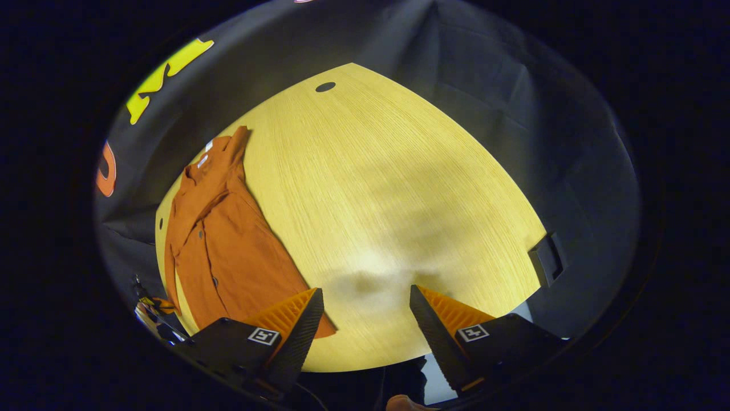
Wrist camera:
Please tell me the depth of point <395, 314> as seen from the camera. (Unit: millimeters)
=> 202 millimeters.
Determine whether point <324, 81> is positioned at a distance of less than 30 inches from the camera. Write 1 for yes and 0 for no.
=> 1
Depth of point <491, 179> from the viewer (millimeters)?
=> 227 millimeters.
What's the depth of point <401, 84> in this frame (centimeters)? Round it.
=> 58 centimeters.
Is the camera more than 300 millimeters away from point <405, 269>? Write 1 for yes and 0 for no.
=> 0
